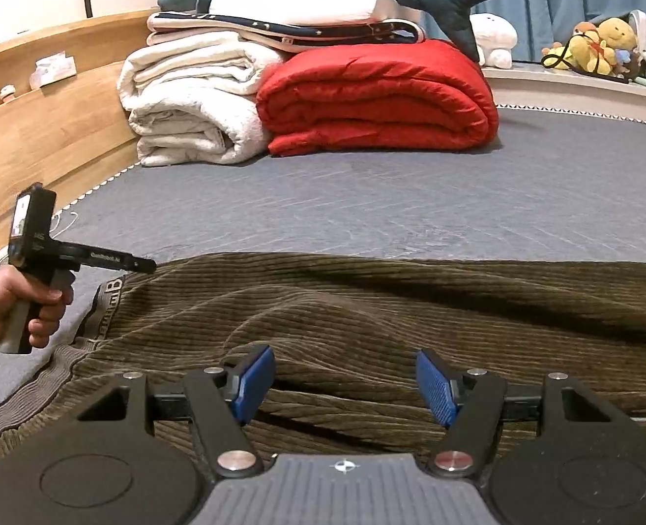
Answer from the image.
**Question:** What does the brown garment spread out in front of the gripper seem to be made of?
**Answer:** It seems to be made of ribbed corduroy fabric.

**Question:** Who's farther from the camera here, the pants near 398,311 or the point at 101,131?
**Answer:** point at 101,131

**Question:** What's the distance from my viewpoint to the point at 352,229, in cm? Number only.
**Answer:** 54.0

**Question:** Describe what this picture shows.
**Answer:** A gripper with blue-tipped jaws faces a brown ribbed garment on a grey bed, with bedding and stuffed toys behind it and a hand holding a black device at the left.

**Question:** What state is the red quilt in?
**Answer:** Folded up

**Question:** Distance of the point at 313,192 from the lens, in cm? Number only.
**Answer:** 69.0

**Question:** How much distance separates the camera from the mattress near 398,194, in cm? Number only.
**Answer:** 62.0

